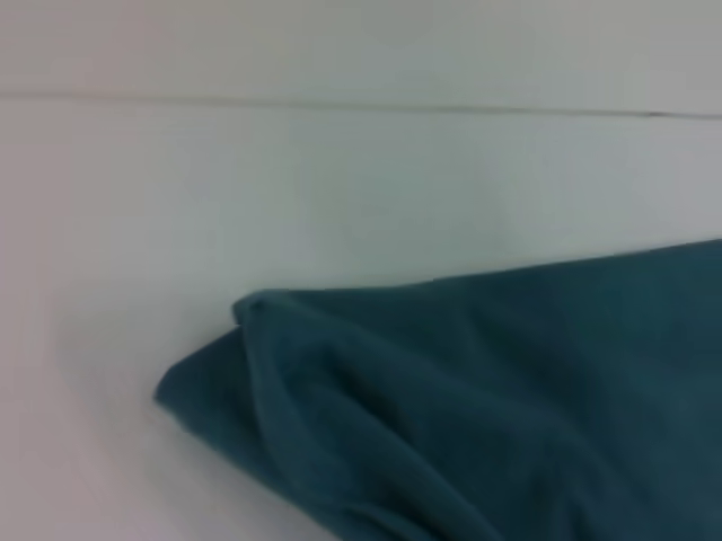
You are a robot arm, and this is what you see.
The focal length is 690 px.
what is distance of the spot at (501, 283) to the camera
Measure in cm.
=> About 31.1 centimetres.
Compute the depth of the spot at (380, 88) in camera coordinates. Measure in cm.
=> Maybe 36.2 centimetres.
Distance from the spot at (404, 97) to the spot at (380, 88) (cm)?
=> Estimated: 1.3 centimetres.
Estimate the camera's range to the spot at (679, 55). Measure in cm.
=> 48.2 centimetres.
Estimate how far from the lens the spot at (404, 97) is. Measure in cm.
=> The camera is 36.4 centimetres from the spot at (404, 97).
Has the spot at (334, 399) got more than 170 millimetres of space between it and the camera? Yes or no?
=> Yes.
